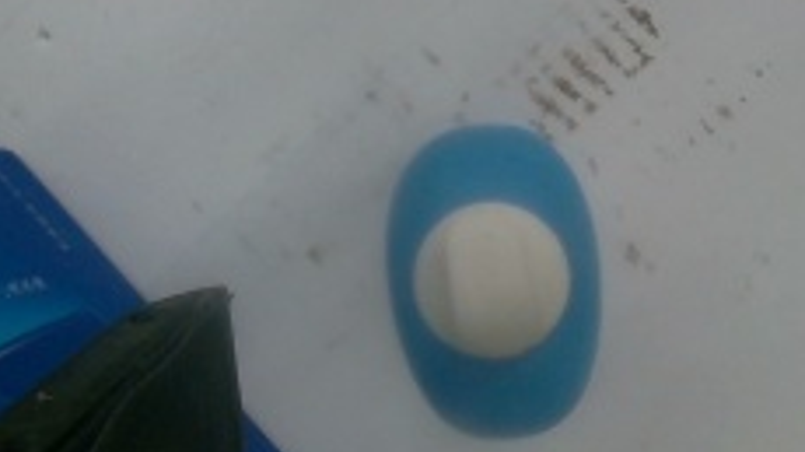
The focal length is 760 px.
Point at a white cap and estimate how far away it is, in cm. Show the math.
Position in the image: (491, 278)
Endpoints: (420, 255), (566, 304)
Span in pixels = √((566 - 420)² + (304 - 255)²) = 154 px
True span ≈ 3.2 cm
Distance from the camera = focal length · true span / span in pixels = 760 · 3.2 / 154 = 15.8 cm
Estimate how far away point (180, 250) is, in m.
0.349
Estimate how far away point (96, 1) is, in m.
0.338
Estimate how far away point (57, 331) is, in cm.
27.7
